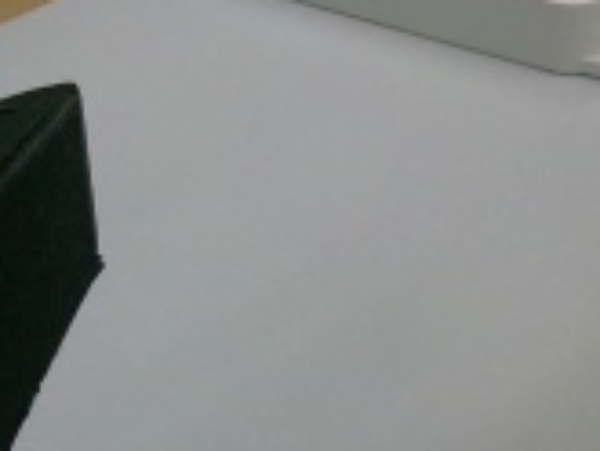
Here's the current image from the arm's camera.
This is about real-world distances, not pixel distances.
Straight-line distance, pixel (227, 190) to pixel (92, 329): 70 mm.
From the lens, pixel (245, 278) is about 255 mm away.
The estimated depth of pixel (401, 201) from the camera is 267 mm.
